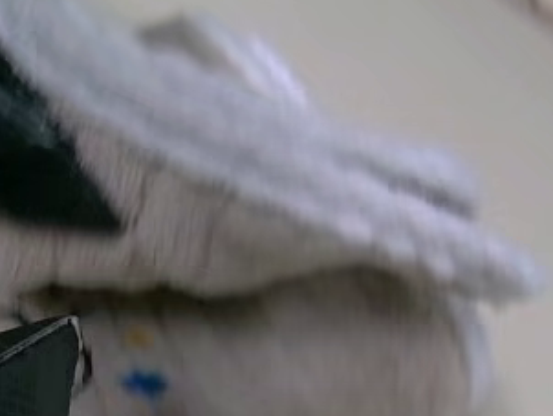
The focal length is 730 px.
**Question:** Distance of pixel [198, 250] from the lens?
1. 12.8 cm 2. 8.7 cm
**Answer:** 1.

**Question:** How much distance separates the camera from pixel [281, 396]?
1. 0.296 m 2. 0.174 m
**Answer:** 2.

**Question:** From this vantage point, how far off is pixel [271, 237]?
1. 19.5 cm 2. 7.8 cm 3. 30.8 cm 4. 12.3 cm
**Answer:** 4.

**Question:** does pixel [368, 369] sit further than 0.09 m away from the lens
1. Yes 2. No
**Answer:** 1.

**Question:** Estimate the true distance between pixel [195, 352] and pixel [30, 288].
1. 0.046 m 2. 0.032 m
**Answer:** 1.

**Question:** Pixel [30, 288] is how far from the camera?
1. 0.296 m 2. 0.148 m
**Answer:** 2.

